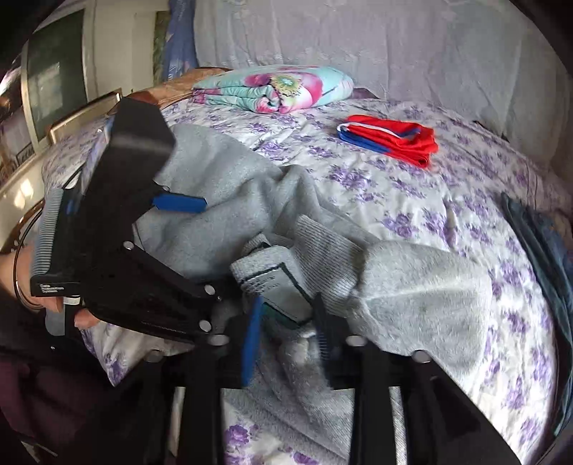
Quick one: depth of the spot at pixel x=209, y=367?
0.061 m
The spot at pixel x=259, y=277 — depth?
0.138 m
How far apart are the spot at pixel x=237, y=363 and the spot at pixel x=462, y=162 in real space, point to point?
0.656 m
Give an estimate of the distance between the spot at pixel x=156, y=355 and the spot at pixel x=259, y=277.
0.082 m
Say how far the spot at pixel x=463, y=193 is from the spot at pixel x=209, y=367.
0.488 m
The spot at pixel x=156, y=355 is it farther from camera than the spot at pixel x=462, y=162?
nope
